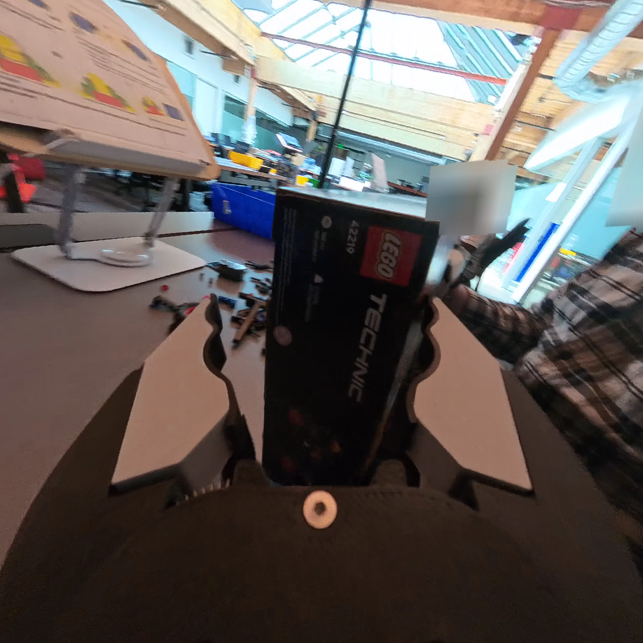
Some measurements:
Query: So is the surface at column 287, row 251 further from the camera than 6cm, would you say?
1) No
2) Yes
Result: 2
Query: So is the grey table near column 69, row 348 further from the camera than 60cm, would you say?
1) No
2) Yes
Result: 1
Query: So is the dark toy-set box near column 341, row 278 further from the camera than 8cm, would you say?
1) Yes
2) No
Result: 1
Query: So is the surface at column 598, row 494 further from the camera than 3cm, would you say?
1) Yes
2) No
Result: 1
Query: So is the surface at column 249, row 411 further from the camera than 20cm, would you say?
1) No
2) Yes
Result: 2
